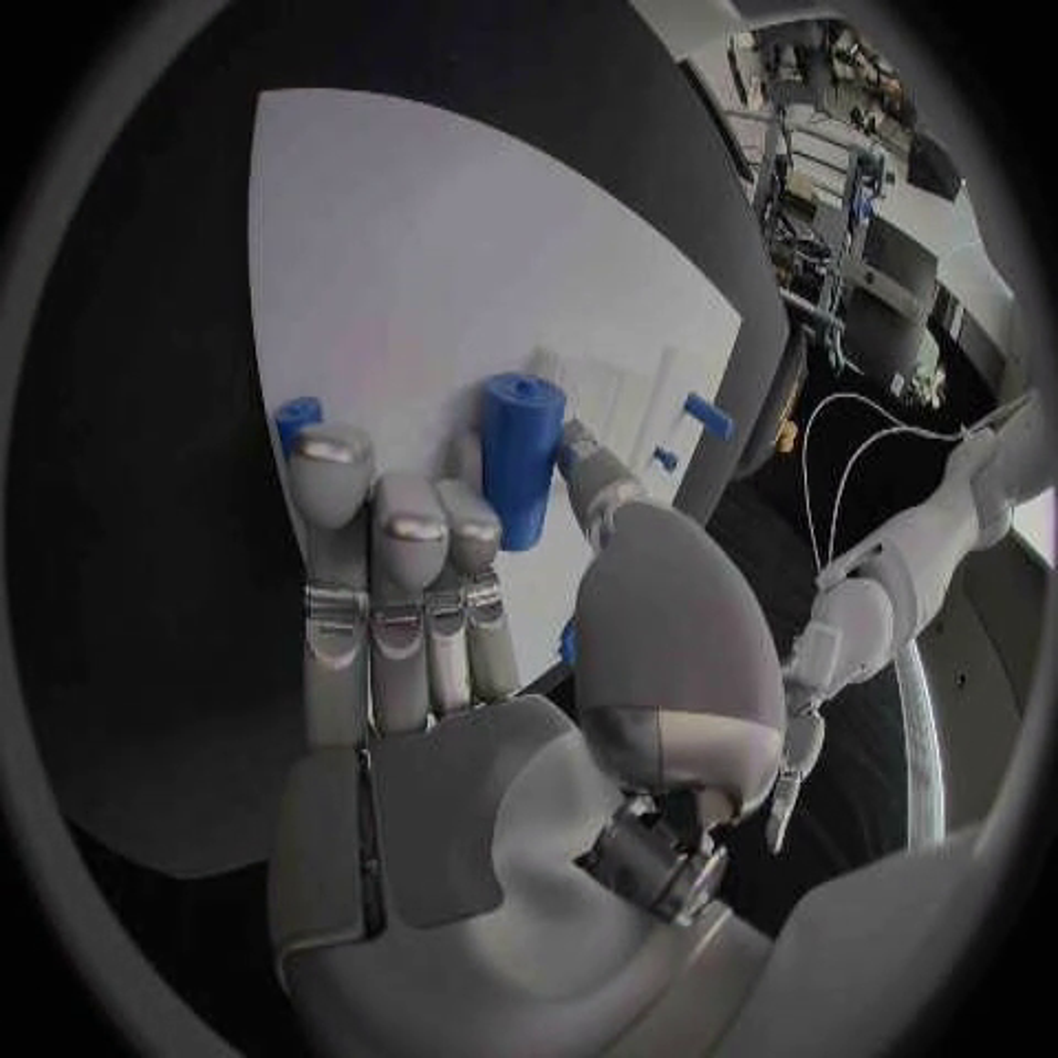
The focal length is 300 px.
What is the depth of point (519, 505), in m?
0.129
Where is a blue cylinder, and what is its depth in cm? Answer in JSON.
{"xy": [523, 413], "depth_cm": 10.5}
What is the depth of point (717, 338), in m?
0.217
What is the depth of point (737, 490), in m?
2.216
